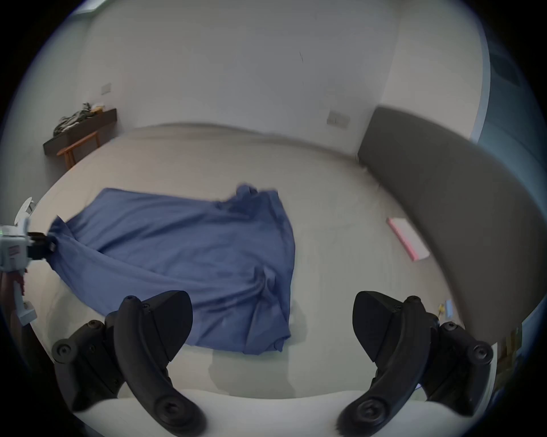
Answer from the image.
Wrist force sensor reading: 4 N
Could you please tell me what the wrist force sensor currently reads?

4 N

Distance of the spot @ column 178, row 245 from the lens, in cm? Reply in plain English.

Looks like 30.0 cm.

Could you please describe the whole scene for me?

A blue cloth is spread out on a pale, bed-like surface in a room with light walls. A pink and white object lies toward the right, and a small dark shelf with some items on it is at the far left. Black gripper parts are visible along the bottom, and part of a white device is at the left edge.

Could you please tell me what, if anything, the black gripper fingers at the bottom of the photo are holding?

The black gripper fingers are open and do not appear to be holding anything.

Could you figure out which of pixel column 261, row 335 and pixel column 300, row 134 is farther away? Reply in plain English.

Pixel column 300, row 134, by depth.

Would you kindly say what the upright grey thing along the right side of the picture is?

A grey headboard

